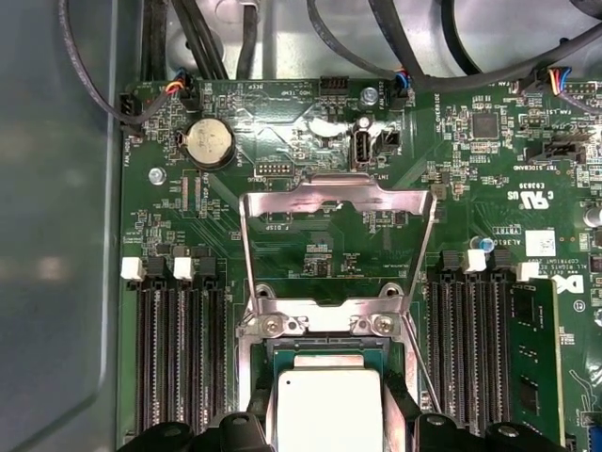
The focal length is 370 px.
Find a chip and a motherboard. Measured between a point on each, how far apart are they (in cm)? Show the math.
Chip: at (483, 121), depth ≈ 16.6 cm
Motherboard: at (506, 305), depth ≈ 15.5 cm
Difference in the image plane ≈ 8.0 cm
Depth difference = 16.6 - 15.5 = 1.1 cm
Total distance = √(difference in the image plane² + depth difference²) = √(8.0² + 1.1²) = 8.1 cm
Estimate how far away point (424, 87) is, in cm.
15.3
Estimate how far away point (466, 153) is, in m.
0.17
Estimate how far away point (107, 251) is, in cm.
15.7
